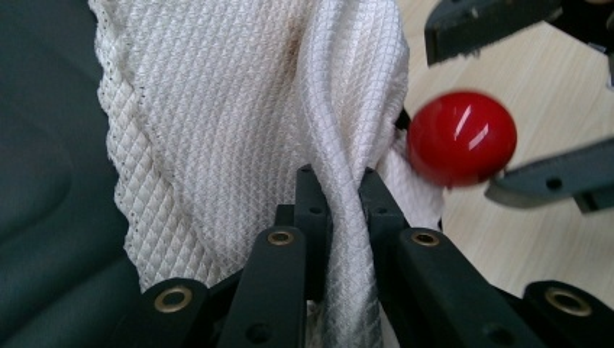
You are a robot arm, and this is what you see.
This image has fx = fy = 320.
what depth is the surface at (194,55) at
0.155 m
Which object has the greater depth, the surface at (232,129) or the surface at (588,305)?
The surface at (232,129)
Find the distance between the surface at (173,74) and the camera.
0.151 m
